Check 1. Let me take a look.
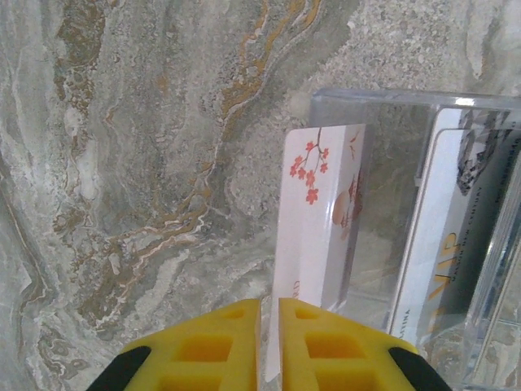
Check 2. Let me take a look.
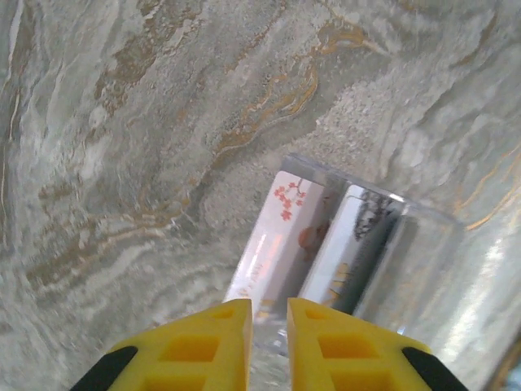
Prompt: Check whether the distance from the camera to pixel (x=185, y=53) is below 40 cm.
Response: Yes.

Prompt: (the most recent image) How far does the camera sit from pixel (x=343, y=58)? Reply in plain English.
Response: That's 20.9 cm.

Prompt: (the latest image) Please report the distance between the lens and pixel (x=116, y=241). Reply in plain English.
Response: 24.2 cm.

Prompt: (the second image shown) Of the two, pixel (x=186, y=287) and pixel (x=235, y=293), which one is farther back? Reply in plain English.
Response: Pixel (x=186, y=287).

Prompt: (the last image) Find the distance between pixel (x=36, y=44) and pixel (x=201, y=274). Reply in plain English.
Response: roughly 21.3 cm

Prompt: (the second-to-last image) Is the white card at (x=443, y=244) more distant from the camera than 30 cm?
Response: No.

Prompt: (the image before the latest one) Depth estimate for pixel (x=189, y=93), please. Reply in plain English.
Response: It's roughly 16.5 cm from the lens.

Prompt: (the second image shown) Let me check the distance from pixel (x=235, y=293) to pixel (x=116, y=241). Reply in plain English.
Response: That's roughly 12.4 cm.

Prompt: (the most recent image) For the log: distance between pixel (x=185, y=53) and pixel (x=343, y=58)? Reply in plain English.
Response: 10.8 cm or so.

